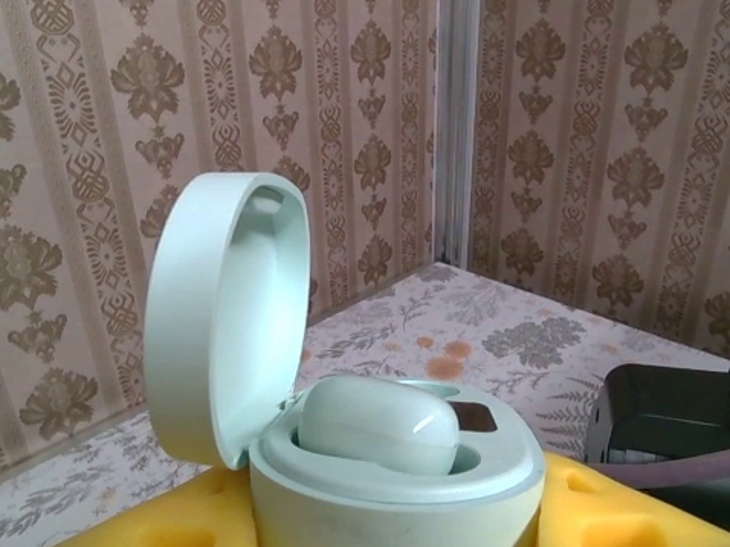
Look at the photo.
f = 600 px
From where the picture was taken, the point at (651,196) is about 68.7 centimeters away.
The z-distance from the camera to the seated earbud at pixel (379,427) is 7.1 centimeters.
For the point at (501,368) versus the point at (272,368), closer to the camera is the point at (272,368).
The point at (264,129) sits 63.5 centimeters from the camera.
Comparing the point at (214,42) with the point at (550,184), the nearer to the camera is the point at (214,42).
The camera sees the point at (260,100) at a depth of 62.0 centimeters.
